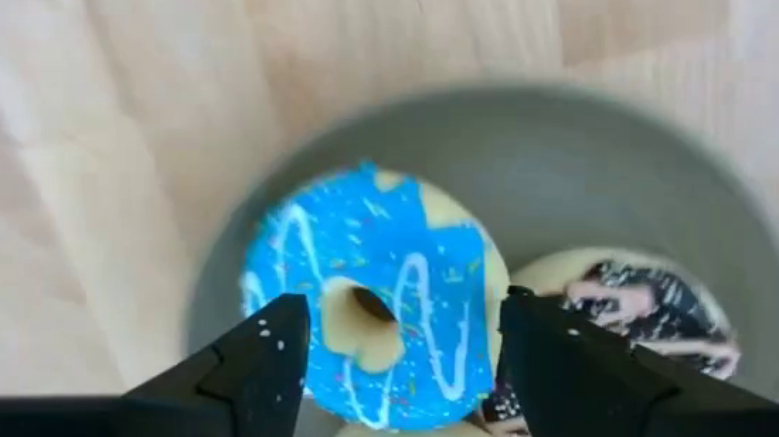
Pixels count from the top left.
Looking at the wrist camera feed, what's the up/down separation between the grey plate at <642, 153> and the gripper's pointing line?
Should be 2.7 centimetres up.
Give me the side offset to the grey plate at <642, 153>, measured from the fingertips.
Probably 7.7 centimetres to the right.
